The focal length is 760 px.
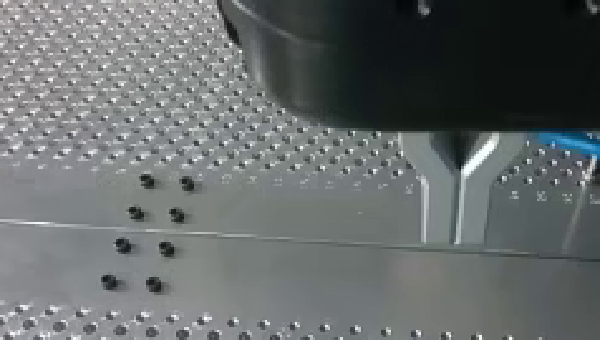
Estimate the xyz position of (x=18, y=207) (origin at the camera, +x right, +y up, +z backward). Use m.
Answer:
(-0.203, -0.028, -0.590)

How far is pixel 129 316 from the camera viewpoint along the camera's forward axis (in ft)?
1.704

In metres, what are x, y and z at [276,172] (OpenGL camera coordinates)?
(-0.018, -0.002, -0.594)

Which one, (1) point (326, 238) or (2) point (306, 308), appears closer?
(2) point (306, 308)

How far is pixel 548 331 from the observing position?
483 mm

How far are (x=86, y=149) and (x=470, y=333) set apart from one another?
33.1 cm

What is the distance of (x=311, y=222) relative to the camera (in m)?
0.559

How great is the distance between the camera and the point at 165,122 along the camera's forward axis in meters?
0.640

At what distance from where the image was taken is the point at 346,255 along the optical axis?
537mm

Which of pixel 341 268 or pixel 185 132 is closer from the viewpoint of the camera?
pixel 341 268

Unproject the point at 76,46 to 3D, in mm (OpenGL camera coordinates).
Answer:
(-194, 109, -712)

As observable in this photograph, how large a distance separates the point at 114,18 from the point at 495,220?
1.321 ft

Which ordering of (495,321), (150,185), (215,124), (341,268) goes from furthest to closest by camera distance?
(215,124) → (150,185) → (341,268) → (495,321)

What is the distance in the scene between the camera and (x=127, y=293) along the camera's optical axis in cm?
53.1

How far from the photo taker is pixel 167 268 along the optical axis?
54.2 centimetres

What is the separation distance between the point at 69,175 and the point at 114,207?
52 mm

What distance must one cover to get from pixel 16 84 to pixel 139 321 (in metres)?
0.271

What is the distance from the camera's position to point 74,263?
0.552 metres

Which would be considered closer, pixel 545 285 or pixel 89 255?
pixel 545 285

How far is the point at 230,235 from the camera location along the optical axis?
0.557 m

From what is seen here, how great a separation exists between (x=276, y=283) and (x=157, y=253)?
0.088 meters

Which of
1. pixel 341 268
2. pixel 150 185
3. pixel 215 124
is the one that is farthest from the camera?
pixel 215 124
